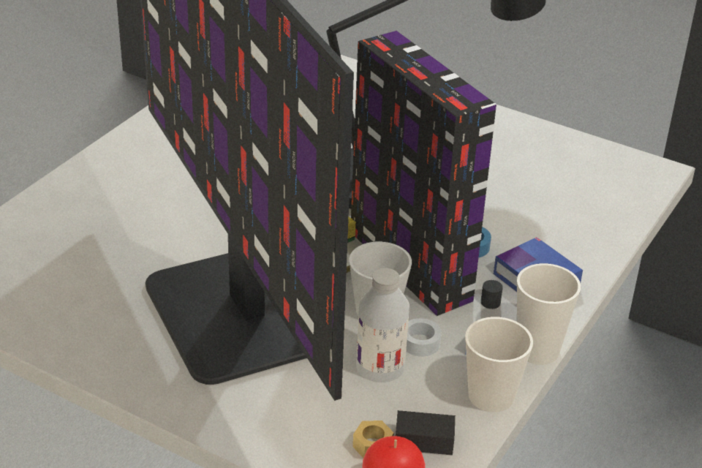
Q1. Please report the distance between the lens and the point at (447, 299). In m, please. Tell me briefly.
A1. About 1.56 m.

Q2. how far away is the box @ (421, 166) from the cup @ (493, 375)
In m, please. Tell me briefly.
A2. Approximately 0.27 m.

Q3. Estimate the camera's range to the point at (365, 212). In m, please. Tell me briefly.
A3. Roughly 1.64 m.

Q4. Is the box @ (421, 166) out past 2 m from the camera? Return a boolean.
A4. false

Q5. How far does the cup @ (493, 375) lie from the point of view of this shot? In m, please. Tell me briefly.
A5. Depth: 1.39 m.

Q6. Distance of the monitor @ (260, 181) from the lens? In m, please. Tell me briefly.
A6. Approximately 1.31 m.

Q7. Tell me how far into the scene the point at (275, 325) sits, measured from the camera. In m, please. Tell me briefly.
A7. Somewhere near 1.53 m.

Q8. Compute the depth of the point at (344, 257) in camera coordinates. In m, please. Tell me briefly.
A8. Close to 1.15 m.

